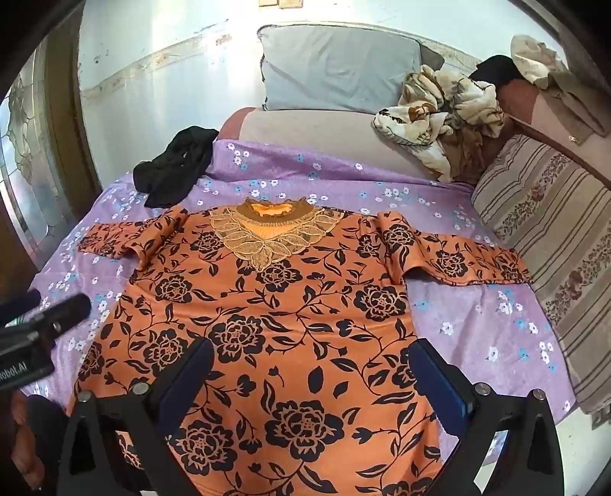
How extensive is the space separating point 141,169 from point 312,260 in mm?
626

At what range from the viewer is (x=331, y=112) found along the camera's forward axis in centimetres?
62.5

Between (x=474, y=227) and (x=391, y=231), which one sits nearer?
(x=391, y=231)

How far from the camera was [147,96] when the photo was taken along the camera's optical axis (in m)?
0.623

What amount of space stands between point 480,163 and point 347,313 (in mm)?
717

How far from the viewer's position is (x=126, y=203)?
0.538m

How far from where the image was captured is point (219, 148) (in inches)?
24.10

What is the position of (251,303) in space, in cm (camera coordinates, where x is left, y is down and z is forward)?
(7.6, 4.6, 30.5)

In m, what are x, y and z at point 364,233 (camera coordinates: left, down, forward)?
(-0.102, -0.064, 0.425)

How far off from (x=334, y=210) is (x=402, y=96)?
503mm

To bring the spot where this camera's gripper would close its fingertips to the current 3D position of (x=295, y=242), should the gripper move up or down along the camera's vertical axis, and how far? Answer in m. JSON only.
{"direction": "up", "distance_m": 0.080}

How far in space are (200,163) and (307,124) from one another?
0.341 metres

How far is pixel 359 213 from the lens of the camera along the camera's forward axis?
0.470m

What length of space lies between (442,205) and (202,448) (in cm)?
69.2

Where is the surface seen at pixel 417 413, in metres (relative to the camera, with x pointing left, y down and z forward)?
(-0.118, 0.158, 0.201)

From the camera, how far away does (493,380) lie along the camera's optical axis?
23.0 centimetres

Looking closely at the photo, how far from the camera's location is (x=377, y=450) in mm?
177

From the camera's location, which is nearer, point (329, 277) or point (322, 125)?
point (329, 277)

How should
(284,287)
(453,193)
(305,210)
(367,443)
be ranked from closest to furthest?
(367,443)
(284,287)
(305,210)
(453,193)

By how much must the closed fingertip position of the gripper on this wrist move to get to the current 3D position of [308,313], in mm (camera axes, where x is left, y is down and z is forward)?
(2, 21, 167)

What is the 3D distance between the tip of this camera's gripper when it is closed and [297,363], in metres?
0.136

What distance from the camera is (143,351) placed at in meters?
0.235

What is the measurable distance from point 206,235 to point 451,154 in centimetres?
74.0

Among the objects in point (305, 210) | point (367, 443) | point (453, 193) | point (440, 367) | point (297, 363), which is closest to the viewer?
point (440, 367)

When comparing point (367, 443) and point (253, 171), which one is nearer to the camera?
point (367, 443)

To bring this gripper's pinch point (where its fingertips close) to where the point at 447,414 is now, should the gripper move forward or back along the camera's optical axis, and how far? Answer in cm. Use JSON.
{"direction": "back", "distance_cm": 6.1}

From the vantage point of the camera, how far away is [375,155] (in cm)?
62.5
